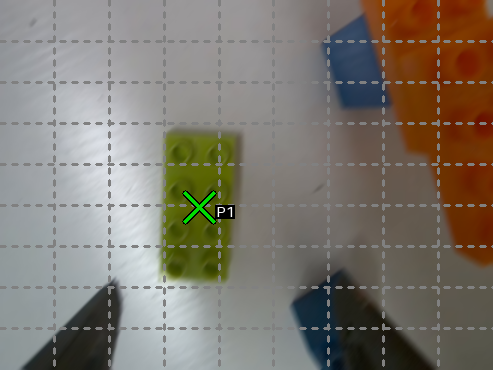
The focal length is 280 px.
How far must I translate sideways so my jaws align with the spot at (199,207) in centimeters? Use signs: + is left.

+1.1

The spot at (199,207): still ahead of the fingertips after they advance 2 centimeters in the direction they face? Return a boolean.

True

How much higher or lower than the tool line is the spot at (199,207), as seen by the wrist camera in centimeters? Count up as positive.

+0.9

